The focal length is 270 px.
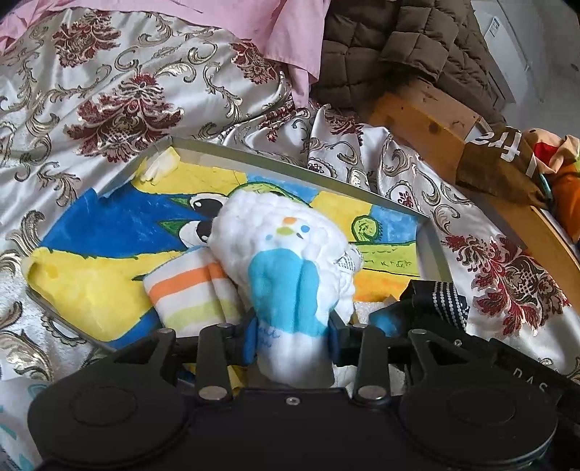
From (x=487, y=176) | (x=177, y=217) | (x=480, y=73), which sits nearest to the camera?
(x=177, y=217)

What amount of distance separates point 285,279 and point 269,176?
215 millimetres

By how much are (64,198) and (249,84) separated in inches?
14.65

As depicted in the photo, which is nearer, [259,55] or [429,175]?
[429,175]

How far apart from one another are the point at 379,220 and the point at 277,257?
21.5 centimetres

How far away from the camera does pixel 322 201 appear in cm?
31.7

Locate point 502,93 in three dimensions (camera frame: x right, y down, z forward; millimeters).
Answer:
(1456, -1094, 1222)

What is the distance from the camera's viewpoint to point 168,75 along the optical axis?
0.331 meters

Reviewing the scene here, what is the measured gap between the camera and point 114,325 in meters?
0.159

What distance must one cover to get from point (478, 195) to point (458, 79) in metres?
0.406

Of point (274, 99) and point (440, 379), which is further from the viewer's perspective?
point (274, 99)

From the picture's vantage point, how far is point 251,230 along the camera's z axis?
15.7cm

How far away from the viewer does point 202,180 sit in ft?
0.973

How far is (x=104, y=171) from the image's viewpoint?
0.254 m

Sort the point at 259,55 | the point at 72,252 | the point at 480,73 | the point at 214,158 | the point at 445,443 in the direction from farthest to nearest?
the point at 480,73, the point at 259,55, the point at 214,158, the point at 72,252, the point at 445,443

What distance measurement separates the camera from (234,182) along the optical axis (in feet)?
1.006

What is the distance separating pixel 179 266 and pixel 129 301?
54mm

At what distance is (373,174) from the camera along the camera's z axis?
40.4cm

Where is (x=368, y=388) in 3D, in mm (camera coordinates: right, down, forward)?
(19, 35, 61)

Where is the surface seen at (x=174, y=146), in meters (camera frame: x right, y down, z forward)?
(-0.148, -0.129, 0.299)

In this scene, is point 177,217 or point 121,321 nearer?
point 121,321

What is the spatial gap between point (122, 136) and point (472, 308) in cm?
49.2

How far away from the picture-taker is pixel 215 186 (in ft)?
0.974
